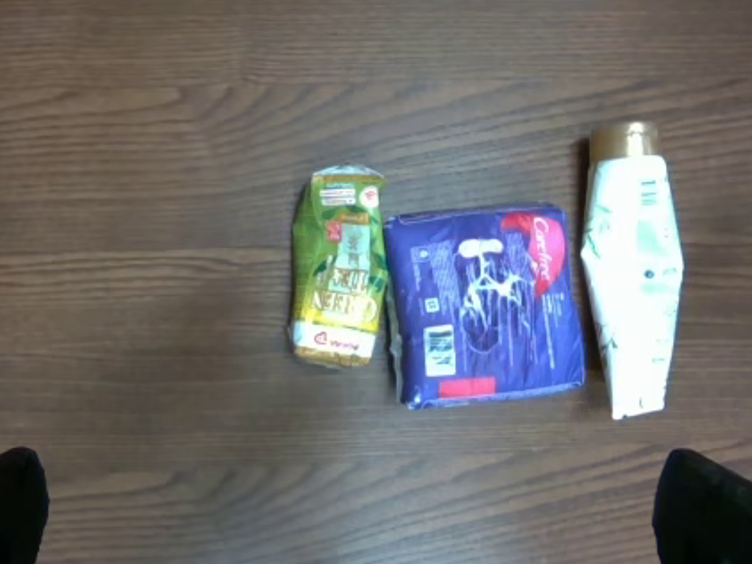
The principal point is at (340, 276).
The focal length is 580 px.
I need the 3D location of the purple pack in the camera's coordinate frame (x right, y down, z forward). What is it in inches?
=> (3.7, 1.8, 14.8)
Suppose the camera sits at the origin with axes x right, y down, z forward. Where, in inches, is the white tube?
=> (8.2, -0.7, 16.2)
